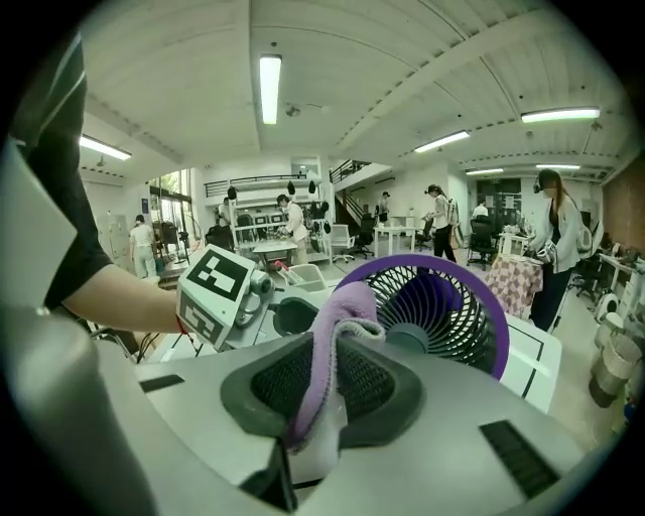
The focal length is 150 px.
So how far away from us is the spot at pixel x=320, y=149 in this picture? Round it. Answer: 331cm
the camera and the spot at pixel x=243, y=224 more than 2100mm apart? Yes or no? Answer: yes
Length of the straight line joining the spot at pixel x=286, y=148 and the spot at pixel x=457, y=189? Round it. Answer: 511cm
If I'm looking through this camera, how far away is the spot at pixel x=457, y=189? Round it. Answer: 365cm
